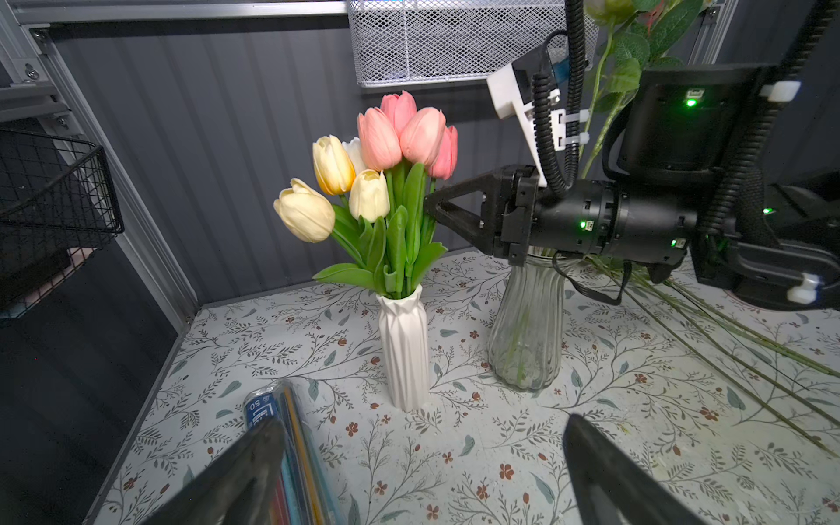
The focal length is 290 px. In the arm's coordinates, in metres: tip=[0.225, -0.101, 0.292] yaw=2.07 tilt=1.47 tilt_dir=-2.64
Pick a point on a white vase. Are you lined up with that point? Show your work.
White vase: pixel (404, 346)
Spot straight below the gripper: below the picture
Error right in the picture: about -0.028 m
Error up in the picture: about 0.180 m
Picture right, in the arm's axes = (cos(yaw), sin(yaw)) = (cos(2.07), sin(2.07)) = (-0.479, 0.878)
Picture up, in the arm's axes = (-sin(yaw), cos(yaw)) = (-0.878, -0.479)
Move = error right * picture right + error up * picture up = -0.028 * (-0.479, 0.878) + 0.180 * (-0.878, -0.479) = (-0.145, -0.111) m
Goal = tip + move = (0.225, -0.101) + (-0.145, -0.111) = (0.080, -0.212) m
Length of the move = sqrt((-0.145)^2 + (-0.111)^2) = 0.183 m
Lined up (within 0.02 m)? 0.183 >= 0.02, so no
